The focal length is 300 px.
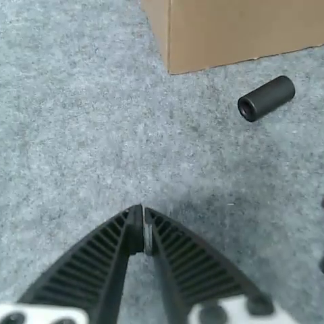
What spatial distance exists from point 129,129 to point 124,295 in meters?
0.102

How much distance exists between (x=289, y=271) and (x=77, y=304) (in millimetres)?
127

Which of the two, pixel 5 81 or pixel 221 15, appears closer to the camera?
pixel 221 15

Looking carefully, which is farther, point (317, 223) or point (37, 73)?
point (37, 73)

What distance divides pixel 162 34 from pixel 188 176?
0.317 feet

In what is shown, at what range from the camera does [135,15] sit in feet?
0.831

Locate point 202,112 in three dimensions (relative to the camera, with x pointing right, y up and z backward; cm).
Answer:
(2.8, 3.4, -21.0)

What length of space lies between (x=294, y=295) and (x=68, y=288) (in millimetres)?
127

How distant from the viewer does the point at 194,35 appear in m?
0.195

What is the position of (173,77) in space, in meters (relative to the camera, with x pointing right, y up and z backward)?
(0.008, 0.062, -0.224)

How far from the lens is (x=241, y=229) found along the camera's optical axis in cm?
17.5

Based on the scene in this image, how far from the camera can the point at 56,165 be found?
0.193m

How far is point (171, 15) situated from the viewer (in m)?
0.178

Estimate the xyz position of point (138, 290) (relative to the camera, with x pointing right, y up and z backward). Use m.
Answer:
(-0.012, -0.068, -0.161)

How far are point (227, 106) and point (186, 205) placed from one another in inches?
3.04

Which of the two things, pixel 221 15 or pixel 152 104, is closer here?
pixel 221 15

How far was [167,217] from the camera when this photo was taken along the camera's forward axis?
0.120 meters

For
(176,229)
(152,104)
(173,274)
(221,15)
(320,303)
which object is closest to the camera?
(173,274)

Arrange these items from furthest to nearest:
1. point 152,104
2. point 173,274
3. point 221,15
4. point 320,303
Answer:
1. point 152,104
2. point 221,15
3. point 320,303
4. point 173,274

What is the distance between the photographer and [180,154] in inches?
7.72

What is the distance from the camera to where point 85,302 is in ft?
0.264

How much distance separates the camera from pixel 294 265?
167mm

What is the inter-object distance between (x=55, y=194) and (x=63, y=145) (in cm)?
3.3
